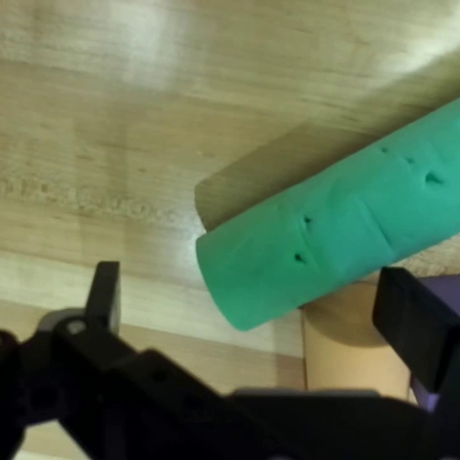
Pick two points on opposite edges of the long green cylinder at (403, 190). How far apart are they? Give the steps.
Actual size ≈ 3.5 cm
Opposite edges: (377, 141), (432, 245)
Size in the image = √((432 - 377)² + (245 - 141)²) = 118 px
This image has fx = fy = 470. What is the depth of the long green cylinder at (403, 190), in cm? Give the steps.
Distance from the camera = focal length · actual size / size in the image = 470 · 3.5 / 118 = 13.9 cm
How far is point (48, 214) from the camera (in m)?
0.185
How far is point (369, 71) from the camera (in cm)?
15.1
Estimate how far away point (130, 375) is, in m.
0.089
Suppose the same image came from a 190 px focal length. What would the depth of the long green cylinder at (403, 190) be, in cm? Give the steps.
Distance from the camera = focal length · actual size / size in the image = 190 · 3.5 / 118 = 5.6 cm
